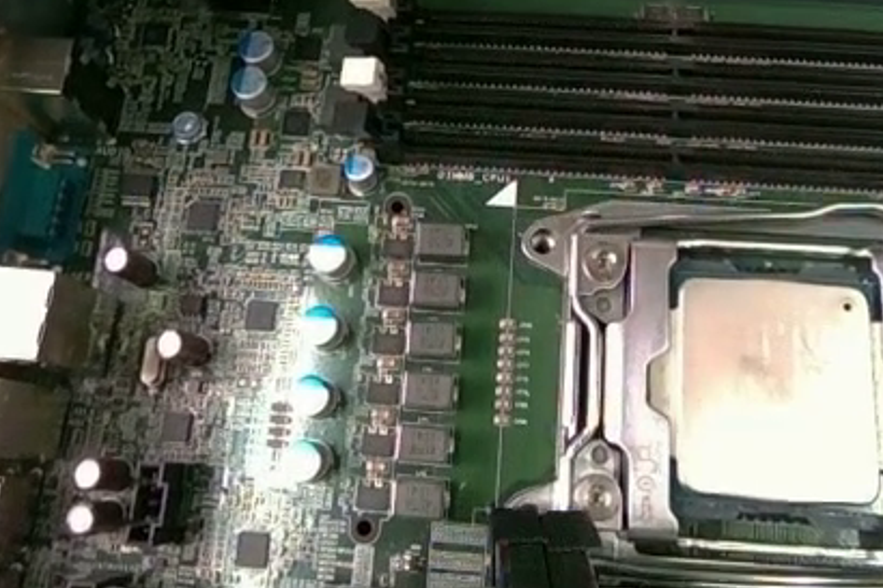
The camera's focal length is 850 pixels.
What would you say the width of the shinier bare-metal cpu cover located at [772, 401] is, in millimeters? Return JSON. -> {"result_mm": 44}
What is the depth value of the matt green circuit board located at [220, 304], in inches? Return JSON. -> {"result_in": 7.2}
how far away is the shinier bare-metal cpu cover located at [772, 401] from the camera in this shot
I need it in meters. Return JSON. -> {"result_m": 0.165}
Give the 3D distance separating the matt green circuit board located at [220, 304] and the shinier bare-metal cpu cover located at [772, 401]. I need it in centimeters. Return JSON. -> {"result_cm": 11.5}
